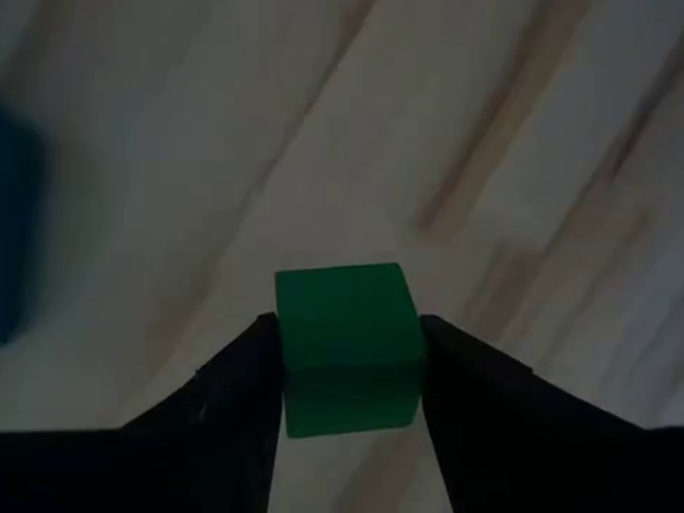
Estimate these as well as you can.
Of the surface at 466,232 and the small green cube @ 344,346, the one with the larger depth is the surface at 466,232.
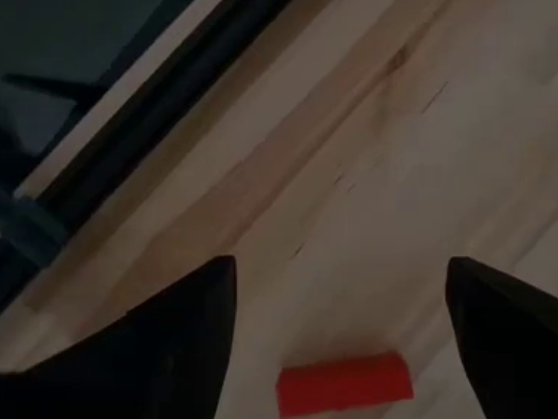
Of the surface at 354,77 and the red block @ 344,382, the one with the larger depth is the surface at 354,77.
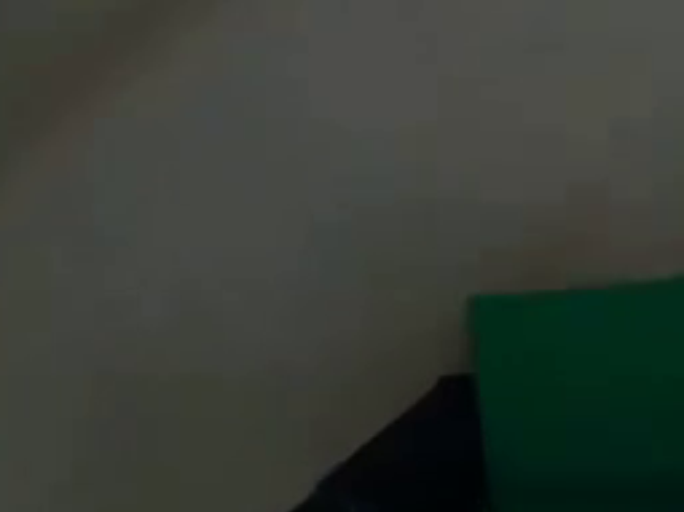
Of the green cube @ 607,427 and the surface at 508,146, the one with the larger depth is the surface at 508,146.
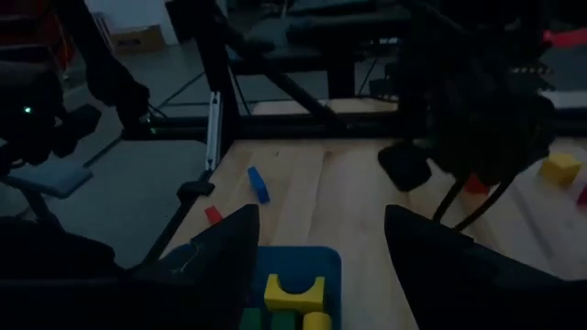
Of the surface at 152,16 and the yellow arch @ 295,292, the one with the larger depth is the surface at 152,16.
